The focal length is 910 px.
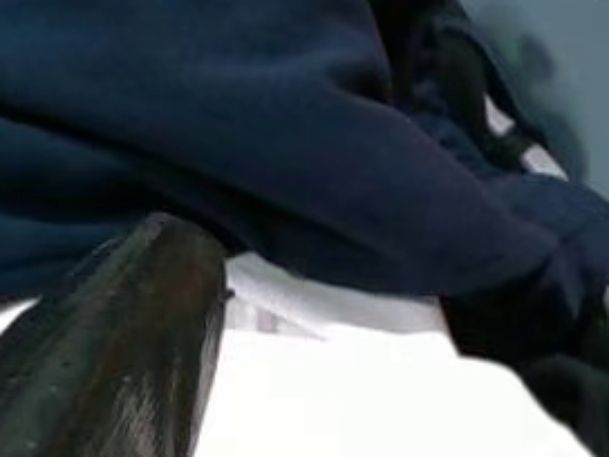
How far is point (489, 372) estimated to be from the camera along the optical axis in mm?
197

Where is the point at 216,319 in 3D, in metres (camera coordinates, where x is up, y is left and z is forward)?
(-0.010, 0.010, 0.106)

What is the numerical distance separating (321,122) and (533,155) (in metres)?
0.145

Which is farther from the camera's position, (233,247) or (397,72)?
(397,72)

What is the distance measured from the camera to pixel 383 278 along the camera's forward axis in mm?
204

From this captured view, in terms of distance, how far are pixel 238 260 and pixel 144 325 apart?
122mm

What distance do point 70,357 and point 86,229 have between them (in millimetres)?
114

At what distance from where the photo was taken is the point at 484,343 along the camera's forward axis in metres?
0.229

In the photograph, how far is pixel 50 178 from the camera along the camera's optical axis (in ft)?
0.586

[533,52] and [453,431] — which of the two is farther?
[533,52]

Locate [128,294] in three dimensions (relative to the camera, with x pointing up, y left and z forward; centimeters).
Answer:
(-0.6, 1.5, 8.2)

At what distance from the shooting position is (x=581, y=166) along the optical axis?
341 millimetres

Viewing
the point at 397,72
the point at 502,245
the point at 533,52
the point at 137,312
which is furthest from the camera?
the point at 533,52

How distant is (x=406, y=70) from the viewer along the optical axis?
0.266 meters

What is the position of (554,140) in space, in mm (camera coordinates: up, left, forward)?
(35, -97, 345)

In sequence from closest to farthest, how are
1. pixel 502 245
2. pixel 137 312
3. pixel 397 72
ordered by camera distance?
pixel 137 312 < pixel 502 245 < pixel 397 72

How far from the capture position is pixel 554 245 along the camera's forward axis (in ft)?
0.740

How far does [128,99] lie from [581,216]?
128 millimetres

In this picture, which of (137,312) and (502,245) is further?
(502,245)

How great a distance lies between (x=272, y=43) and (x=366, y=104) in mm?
24

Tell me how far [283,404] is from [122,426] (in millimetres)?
104

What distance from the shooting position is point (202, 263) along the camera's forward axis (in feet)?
0.325

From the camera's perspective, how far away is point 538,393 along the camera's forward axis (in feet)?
0.735
